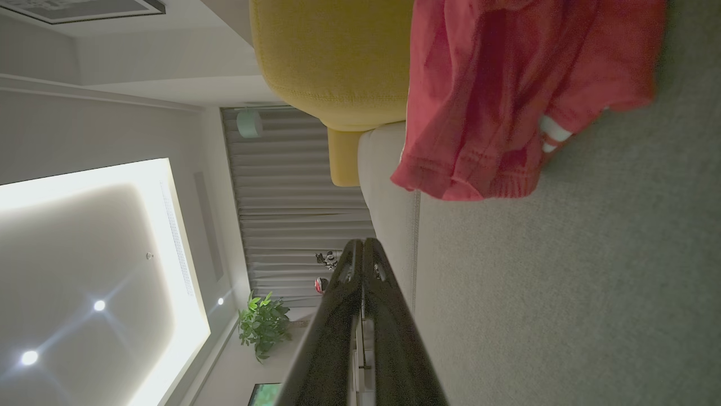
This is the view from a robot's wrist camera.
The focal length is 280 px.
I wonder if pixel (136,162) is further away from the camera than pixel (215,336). no
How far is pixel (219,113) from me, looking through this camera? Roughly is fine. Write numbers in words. three hundred fifty-three centimetres
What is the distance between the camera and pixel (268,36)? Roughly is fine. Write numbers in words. forty-nine centimetres
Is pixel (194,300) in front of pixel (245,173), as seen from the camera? yes
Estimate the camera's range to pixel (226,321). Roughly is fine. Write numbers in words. four hundred nine centimetres
